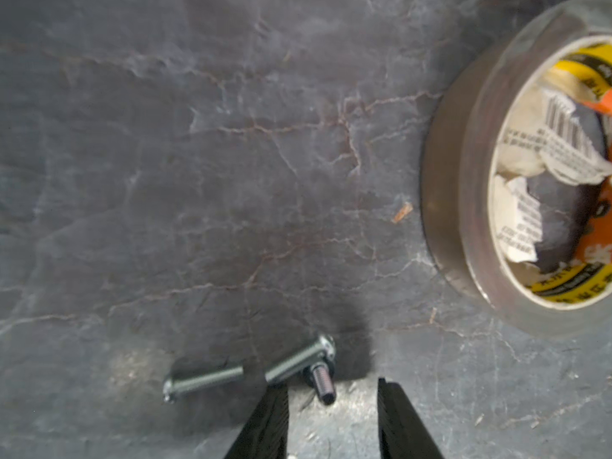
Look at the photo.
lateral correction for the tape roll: right
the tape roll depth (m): 0.083
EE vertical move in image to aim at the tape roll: up
